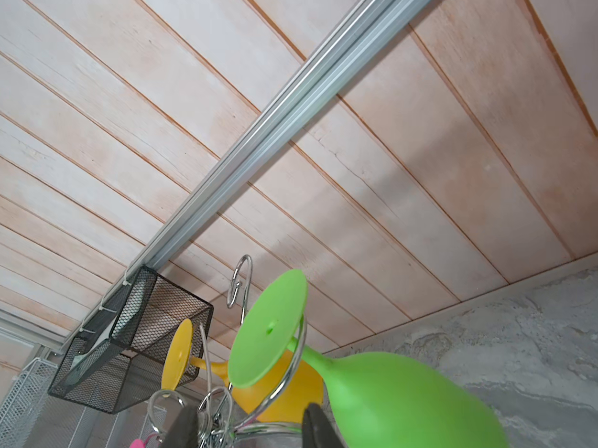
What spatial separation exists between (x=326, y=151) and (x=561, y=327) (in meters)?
0.321

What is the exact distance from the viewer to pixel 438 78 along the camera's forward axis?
12.74 inches

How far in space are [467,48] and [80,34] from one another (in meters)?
0.359

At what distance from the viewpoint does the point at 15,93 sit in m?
0.329

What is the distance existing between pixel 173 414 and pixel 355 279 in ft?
1.029

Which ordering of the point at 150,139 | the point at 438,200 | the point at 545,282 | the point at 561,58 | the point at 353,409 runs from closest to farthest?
1. the point at 353,409
2. the point at 561,58
3. the point at 150,139
4. the point at 438,200
5. the point at 545,282

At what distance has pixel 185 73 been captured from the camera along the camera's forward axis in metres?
0.319

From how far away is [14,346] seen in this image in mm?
607

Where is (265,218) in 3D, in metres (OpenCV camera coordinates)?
(-0.051, -0.006, 0.440)

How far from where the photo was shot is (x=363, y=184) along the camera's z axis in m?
0.399

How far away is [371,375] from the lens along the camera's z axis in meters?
0.203

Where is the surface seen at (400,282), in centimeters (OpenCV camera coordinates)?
(14.5, 8.3, 50.4)

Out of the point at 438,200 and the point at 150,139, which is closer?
the point at 150,139

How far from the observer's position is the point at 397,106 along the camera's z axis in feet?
1.114

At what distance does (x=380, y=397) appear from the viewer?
0.642 ft

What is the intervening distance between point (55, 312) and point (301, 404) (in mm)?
586

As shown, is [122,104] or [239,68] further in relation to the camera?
[122,104]

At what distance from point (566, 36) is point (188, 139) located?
35.0cm

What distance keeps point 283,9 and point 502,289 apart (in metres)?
0.431

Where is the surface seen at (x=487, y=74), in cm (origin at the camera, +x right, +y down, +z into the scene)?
(16.3, -12.3, 32.1)

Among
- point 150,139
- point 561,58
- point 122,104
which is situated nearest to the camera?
point 561,58

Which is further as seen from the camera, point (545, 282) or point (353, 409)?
point (545, 282)

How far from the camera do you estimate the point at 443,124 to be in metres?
0.352
